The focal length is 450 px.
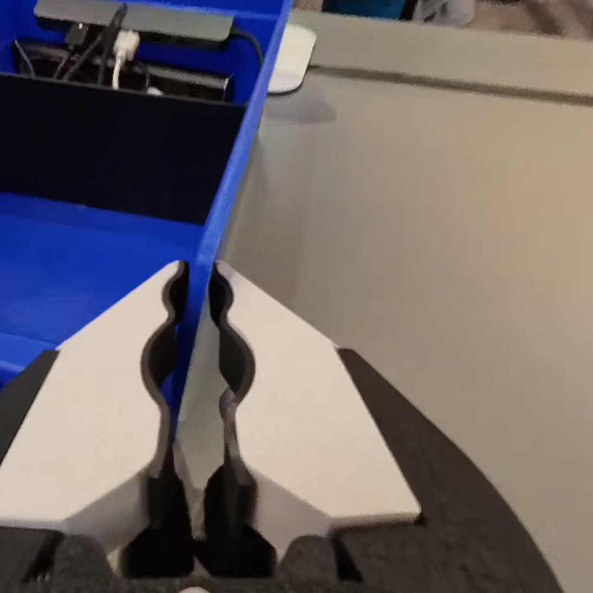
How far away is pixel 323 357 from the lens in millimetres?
95

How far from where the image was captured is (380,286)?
0.263m

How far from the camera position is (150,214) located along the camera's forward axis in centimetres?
25.5

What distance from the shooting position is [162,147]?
22.3 cm

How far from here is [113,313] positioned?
0.099 meters

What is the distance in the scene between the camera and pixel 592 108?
46.3cm

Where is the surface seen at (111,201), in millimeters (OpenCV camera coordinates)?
(-112, -56, 249)

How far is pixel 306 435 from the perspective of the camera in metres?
0.077

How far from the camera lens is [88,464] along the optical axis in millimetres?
65

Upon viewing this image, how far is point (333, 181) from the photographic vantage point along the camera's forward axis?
0.327m

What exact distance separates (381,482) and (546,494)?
15.9cm

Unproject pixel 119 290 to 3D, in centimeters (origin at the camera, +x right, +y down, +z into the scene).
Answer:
(-9.3, -0.3, 21.7)

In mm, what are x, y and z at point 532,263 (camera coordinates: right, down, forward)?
(131, -18, 298)
